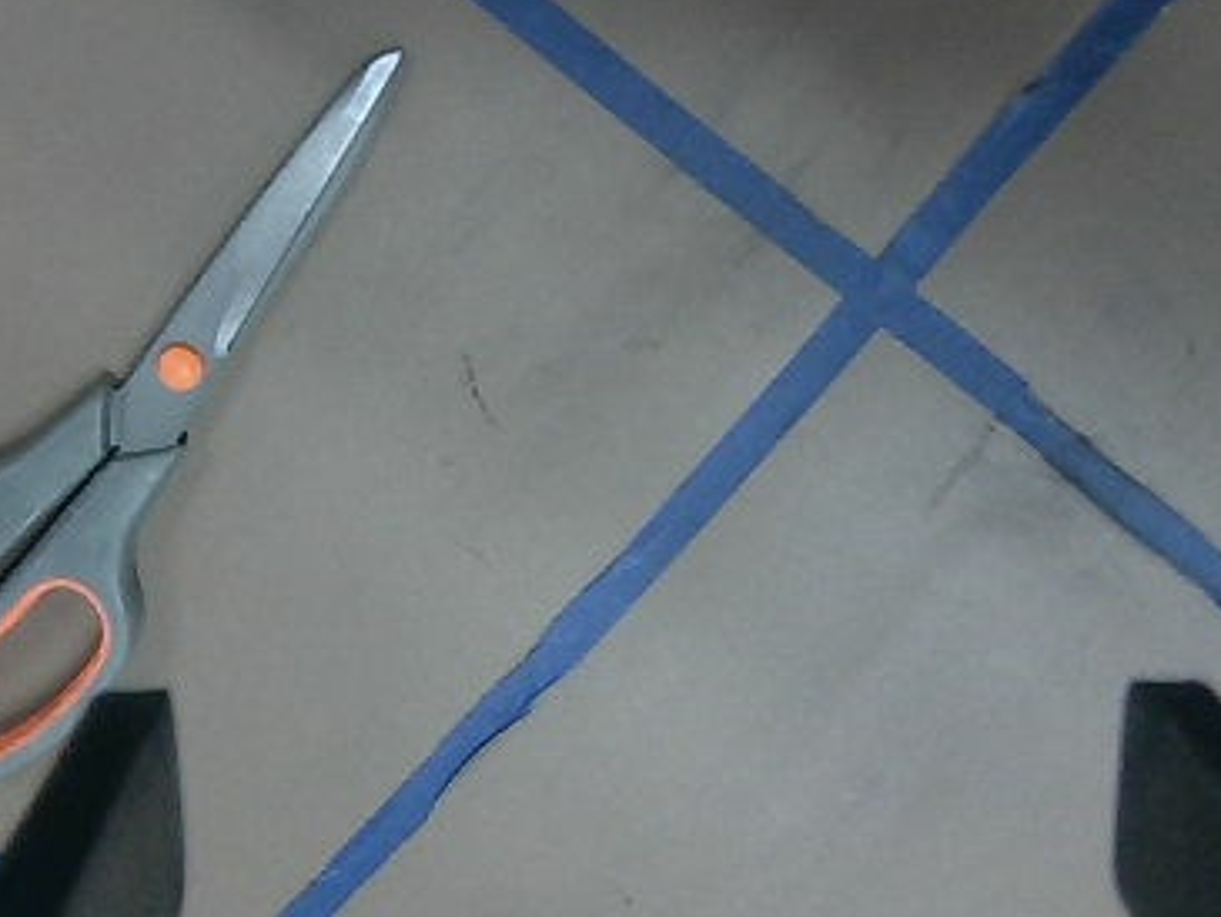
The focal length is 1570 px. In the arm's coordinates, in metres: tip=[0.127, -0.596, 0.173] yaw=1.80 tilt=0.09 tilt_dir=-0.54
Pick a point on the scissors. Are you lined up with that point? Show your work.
Scissors: pixel (21, 580)
Where the gripper would land: (662, 292)
Gap right in the image ≈ -0.137 m
Gap up in the image ≈ -0.062 m
Image right, in the arm's axes = (cos(yaw), sin(yaw)) = (cos(1.80), sin(1.80)) = (-0.227, 0.974)
Image up, in the arm's axes = (-sin(yaw), cos(yaw)) = (-0.974, -0.227)
Move = gap right × image right + gap up × image up = -0.137 × (-0.227, 0.974) + (-0.062) × (-0.974, -0.227) = (0.091, -0.119) m
Target = tip + move = (0.127, -0.596) + (0.091, -0.119) = (0.218, -0.715) m
Length of the move = √(0.091² + (-0.119)²) = 0.150 m
Lined up (within 0.02 m)? 0.150 ≥ 0.02, so no
